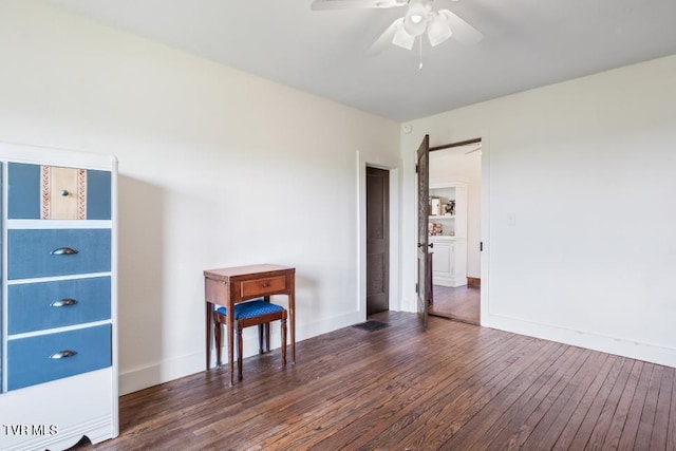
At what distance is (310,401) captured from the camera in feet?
7.73

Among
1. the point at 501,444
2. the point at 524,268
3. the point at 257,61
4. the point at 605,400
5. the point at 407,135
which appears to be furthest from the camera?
the point at 407,135

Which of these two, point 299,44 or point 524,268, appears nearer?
point 299,44

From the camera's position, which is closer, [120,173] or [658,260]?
[120,173]

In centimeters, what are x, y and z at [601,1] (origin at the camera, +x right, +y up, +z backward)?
(161, 137, -215)

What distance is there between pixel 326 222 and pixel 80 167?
2383 mm

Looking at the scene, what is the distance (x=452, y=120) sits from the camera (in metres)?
4.29

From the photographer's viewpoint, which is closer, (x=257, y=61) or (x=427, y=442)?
(x=427, y=442)

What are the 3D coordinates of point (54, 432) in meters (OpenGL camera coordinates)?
(-1.44, -1.05, -1.79)

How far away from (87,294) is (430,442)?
79.2 inches

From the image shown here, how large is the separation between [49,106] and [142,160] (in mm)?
589

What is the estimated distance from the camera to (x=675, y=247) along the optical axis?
2.88 metres

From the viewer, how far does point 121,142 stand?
2465 millimetres

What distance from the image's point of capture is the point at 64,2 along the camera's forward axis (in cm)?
218

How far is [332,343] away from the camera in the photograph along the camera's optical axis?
3479 millimetres

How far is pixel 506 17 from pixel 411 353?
272cm

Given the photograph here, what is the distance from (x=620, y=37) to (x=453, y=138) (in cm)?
186

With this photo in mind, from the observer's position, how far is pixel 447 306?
4.97 metres

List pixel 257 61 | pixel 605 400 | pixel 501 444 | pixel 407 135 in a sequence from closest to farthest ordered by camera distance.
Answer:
pixel 501 444 < pixel 605 400 < pixel 257 61 < pixel 407 135

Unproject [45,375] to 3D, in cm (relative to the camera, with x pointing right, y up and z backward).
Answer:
(-146, -75, -176)

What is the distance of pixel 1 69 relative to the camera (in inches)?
80.6

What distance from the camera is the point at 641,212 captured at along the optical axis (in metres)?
3.03

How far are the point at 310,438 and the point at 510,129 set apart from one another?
3527mm
